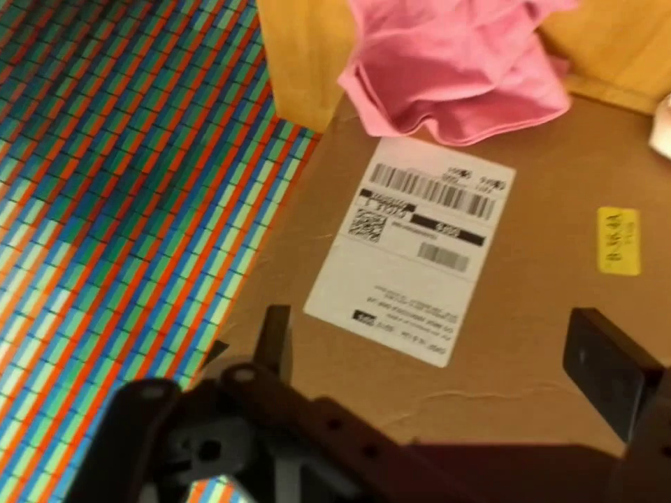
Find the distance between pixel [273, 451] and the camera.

9.5cm

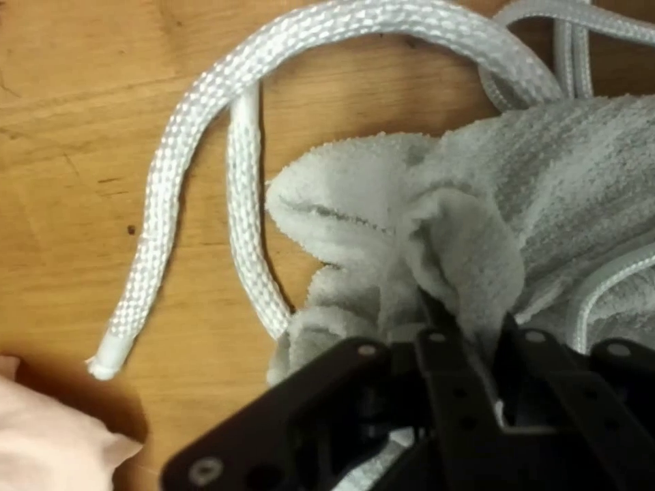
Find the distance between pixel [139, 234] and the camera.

24.4cm

